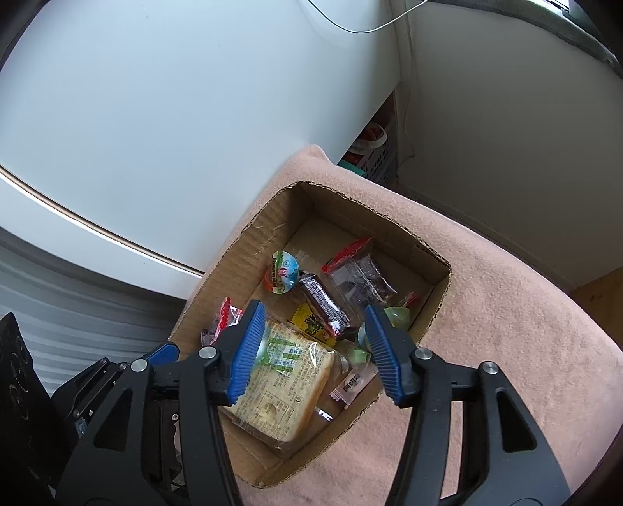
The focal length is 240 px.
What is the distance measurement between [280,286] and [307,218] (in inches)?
3.22

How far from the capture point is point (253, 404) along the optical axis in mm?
176

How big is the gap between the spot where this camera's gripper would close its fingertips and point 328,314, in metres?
0.072

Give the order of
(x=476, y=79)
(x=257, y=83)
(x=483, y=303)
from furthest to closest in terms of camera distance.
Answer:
1. (x=476, y=79)
2. (x=257, y=83)
3. (x=483, y=303)

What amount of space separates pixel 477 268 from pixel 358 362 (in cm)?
14.4

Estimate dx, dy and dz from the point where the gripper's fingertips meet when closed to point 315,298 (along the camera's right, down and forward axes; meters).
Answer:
(0.001, 0.009, 0.076)

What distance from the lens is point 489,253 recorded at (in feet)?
0.632

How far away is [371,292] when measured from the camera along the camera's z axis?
0.616ft

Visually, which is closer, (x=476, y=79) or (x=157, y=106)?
(x=157, y=106)

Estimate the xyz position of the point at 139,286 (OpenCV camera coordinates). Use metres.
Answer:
(-0.193, 0.045, 0.215)

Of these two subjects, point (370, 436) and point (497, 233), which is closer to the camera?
point (370, 436)

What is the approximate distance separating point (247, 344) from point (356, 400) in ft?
0.463

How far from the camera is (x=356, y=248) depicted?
219 mm

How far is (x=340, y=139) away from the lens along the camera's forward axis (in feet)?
1.375

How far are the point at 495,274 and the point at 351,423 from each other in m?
0.187

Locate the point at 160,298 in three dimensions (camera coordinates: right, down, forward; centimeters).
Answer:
(-30.3, 10.5, 40.0)

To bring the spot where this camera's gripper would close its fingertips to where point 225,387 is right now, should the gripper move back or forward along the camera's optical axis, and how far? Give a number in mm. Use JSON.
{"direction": "back", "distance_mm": 65}

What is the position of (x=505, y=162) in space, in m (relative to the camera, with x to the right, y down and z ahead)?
(0.531, -0.231, 0.473)

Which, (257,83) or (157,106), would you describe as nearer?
(157,106)

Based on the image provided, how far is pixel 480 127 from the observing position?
0.444 m

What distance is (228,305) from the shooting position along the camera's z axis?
0.612 ft

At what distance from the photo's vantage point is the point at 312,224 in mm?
260

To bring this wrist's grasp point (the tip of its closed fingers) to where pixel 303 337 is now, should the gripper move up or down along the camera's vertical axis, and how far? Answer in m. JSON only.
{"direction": "down", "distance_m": 0.040}

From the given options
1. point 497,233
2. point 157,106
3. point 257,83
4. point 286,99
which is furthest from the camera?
point 497,233

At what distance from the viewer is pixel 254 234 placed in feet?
0.735

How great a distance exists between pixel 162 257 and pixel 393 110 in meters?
0.671

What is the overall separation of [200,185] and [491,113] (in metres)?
0.616
